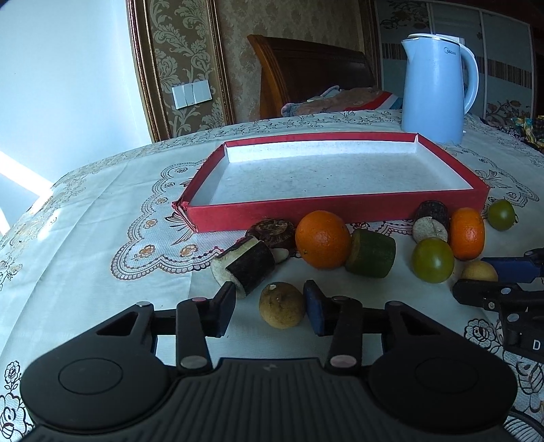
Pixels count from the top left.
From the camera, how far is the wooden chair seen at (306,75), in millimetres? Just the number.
1302

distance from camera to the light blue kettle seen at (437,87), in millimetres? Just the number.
360

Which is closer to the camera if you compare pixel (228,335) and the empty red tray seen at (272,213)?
pixel (228,335)

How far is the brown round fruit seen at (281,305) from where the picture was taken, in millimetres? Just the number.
131

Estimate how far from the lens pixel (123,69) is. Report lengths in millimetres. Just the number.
626

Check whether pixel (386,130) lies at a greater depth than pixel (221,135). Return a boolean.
False

